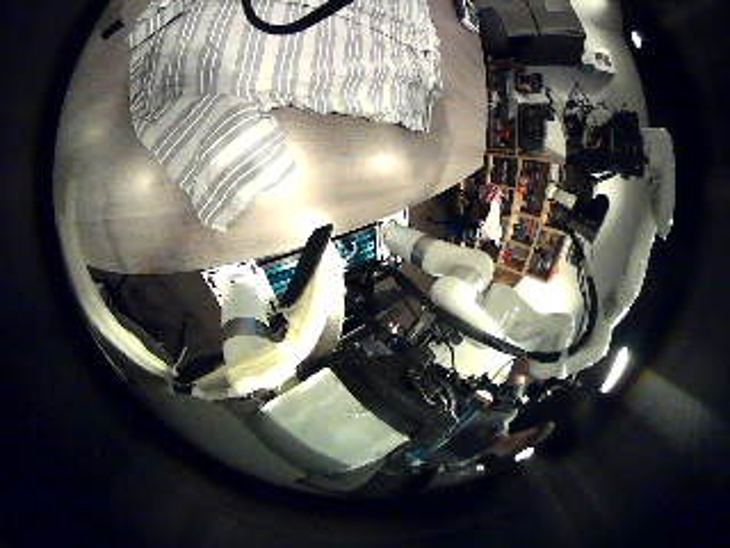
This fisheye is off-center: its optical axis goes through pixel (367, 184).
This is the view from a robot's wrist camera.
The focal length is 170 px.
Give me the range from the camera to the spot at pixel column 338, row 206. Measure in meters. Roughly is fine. 0.33
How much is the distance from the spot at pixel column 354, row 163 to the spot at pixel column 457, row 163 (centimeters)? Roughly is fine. 43
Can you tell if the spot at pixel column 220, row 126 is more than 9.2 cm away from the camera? Yes
